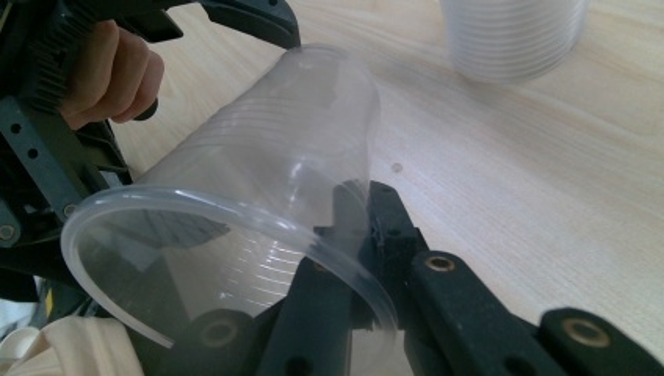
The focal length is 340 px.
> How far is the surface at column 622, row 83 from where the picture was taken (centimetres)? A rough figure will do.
17 centimetres
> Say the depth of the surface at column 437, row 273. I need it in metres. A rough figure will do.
0.07 metres
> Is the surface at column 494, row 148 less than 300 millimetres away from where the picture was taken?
yes
